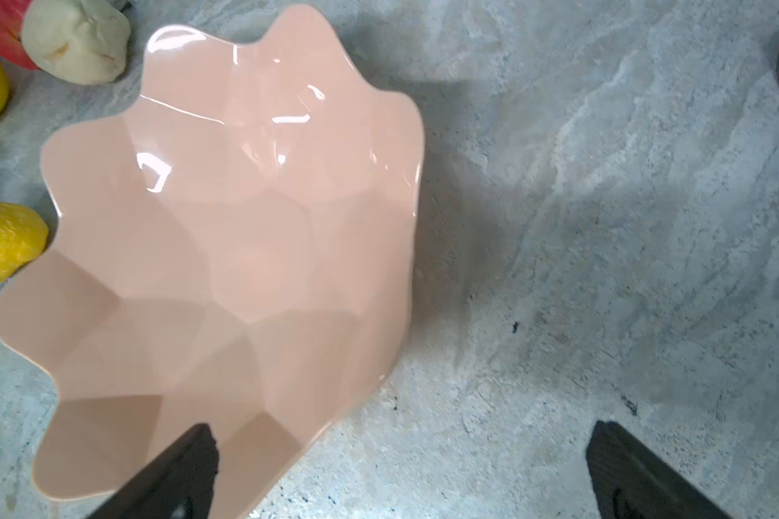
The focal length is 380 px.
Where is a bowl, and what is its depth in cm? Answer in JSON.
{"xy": [226, 187], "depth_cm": 26.1}
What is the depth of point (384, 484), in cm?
19.7
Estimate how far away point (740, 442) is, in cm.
16.4
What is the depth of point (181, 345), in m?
0.234
